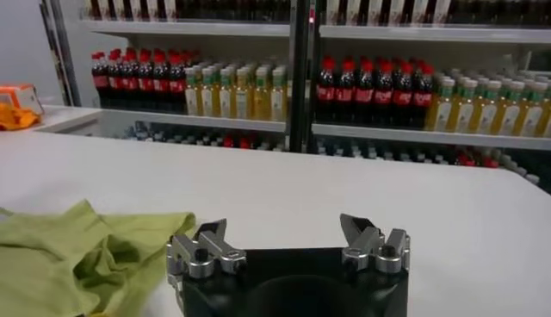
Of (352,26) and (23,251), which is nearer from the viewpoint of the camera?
(23,251)

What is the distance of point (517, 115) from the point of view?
100.6cm

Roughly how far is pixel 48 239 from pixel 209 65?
1065 mm

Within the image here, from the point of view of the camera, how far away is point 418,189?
0.518 meters

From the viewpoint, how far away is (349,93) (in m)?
1.082

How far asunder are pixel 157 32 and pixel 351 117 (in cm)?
82.3

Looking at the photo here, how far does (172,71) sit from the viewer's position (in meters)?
1.162

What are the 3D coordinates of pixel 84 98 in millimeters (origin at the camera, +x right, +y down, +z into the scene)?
(-1213, -396, 1771)

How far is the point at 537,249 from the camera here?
38.1 cm

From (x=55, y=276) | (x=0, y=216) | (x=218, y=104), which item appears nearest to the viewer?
(x=55, y=276)

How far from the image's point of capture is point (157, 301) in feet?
0.951

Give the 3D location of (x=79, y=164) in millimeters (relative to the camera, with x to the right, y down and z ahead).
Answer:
(-402, 6, 572)

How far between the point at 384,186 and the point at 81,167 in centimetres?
59.1

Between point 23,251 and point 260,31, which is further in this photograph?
point 260,31

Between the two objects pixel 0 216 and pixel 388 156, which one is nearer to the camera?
pixel 0 216

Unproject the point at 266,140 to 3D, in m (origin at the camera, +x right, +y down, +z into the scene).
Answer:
(-0.058, -0.100, 1.364)

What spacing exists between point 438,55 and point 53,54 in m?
1.595

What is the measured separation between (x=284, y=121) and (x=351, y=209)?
737mm

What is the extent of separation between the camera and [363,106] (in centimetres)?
109.1

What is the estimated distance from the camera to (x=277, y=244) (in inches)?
14.76

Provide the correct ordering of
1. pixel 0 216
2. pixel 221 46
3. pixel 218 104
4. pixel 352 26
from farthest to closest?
pixel 221 46
pixel 218 104
pixel 352 26
pixel 0 216

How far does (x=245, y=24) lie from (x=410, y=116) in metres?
0.702

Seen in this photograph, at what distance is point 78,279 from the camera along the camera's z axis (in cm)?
30.2
